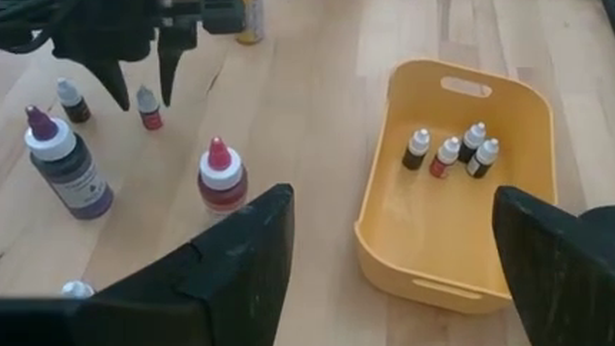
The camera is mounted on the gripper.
Q: Give the depth of the surface at 408,289 relative to the camera.
A: 34.4 cm
Q: i need the depth for the surface at 442,80
A: 43.4 cm
Q: What is the depth value of the surface at 52,270?
A: 37.2 cm
Q: Camera-to-surface at 49,62 range?
A: 48.8 cm
Q: What is the distance between the camera and the surface at 205,186?
A: 32.3 cm
Q: Is it more than 28 cm from the camera to the surface at 285,318? Reply YES or NO.
A: YES
Q: I need the actual distance from the surface at 285,318 to the surface at 476,15, not the on-screen one.
A: 44.9 cm
Q: From the camera, how far is the surface at 476,15?
A: 57.5 cm
